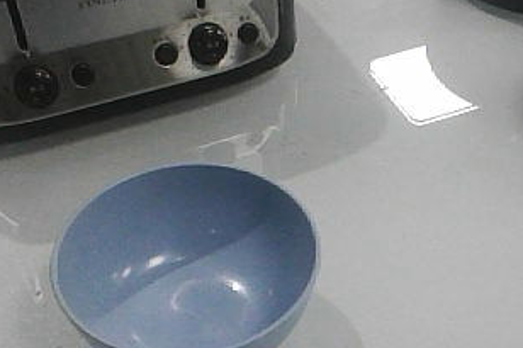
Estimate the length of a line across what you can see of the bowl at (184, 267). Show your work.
True span ~ 13.1 cm
Edge pixels: (51, 269), (314, 269)
Apparent span = 314 - 51 = 263 px
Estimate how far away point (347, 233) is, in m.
0.510
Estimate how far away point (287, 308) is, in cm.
43.0
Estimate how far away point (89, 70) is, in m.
0.538
